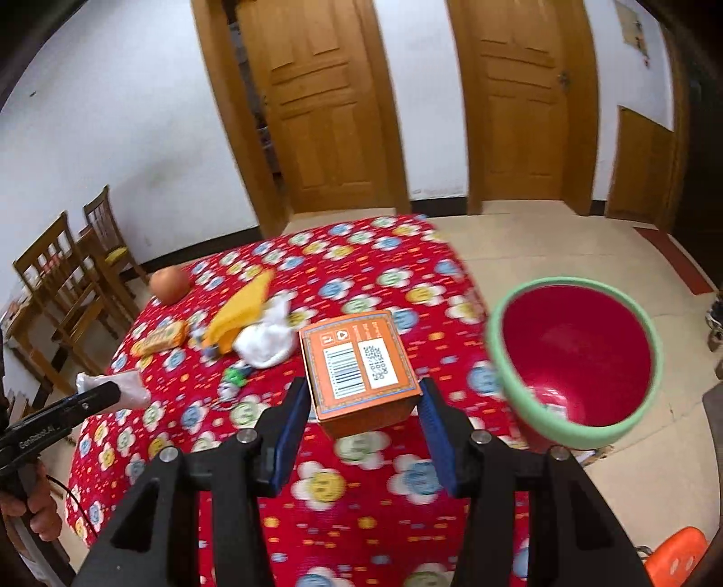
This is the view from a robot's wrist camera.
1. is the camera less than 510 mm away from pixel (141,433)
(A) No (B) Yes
(B) Yes
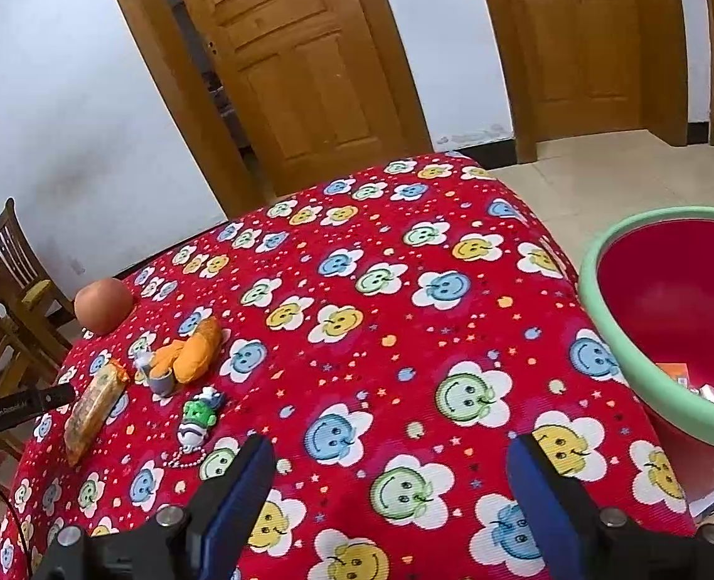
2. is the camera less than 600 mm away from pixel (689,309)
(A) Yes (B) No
(A) Yes
